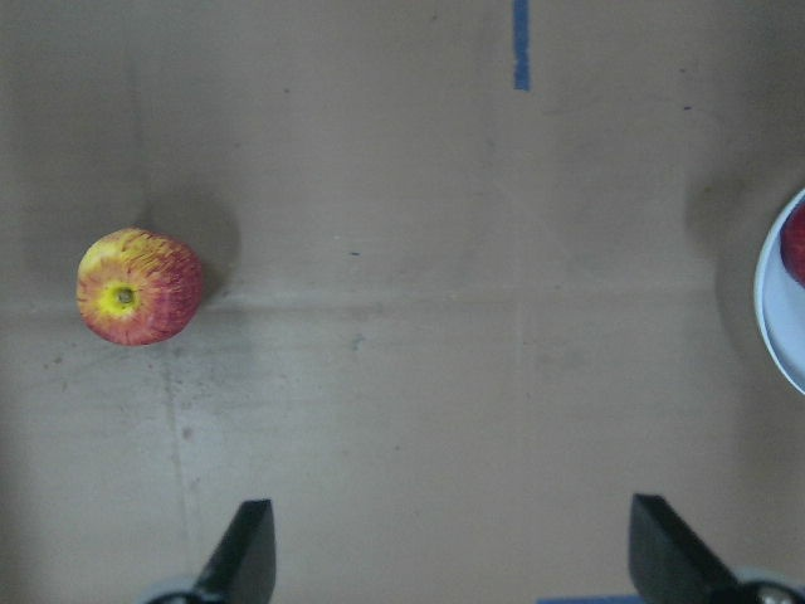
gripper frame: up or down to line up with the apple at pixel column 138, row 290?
Up
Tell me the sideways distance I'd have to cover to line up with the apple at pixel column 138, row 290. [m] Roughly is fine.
Left: 0.17 metres
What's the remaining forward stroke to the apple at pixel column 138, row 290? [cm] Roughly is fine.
18 centimetres
